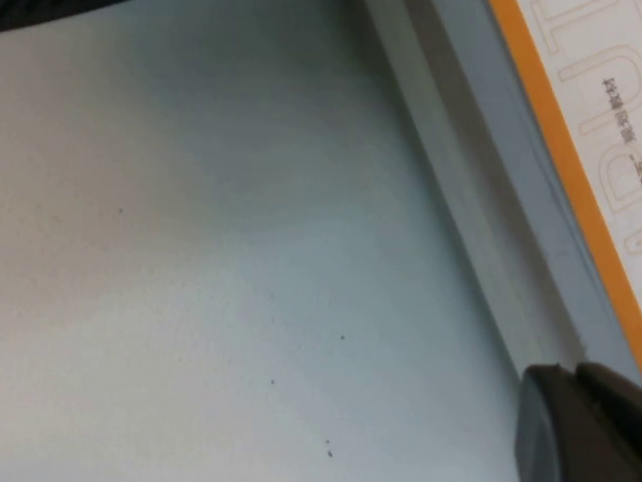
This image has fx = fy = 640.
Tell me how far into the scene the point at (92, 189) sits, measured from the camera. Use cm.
20.4 cm
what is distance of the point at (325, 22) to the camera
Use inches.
9.2 in
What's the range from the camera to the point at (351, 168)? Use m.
0.228 m
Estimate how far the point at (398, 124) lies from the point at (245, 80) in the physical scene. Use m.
0.057 m
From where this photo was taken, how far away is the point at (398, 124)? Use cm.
23.5 cm
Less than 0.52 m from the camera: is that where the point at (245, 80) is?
yes
